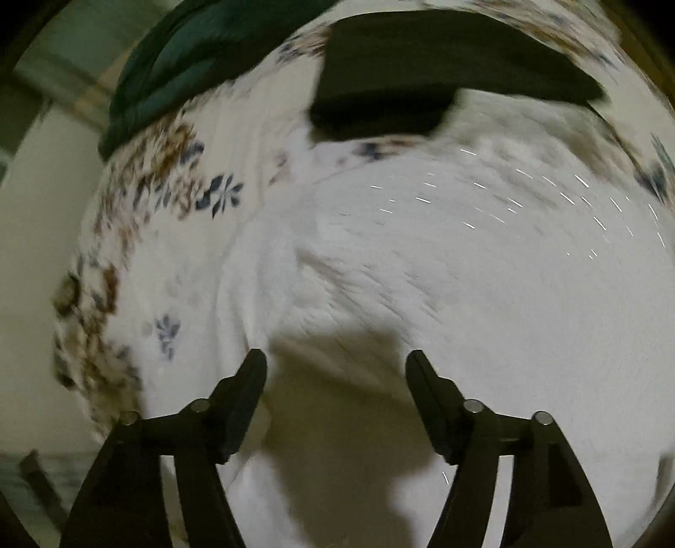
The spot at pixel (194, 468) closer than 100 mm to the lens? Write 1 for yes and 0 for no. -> 1
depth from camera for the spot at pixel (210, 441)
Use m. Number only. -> 0.058
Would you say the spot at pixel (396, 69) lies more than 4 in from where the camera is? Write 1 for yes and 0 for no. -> 1
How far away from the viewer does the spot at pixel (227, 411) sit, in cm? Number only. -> 6.9
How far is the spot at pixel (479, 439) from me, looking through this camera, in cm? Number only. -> 5.2
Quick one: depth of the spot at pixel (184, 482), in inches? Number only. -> 1.6
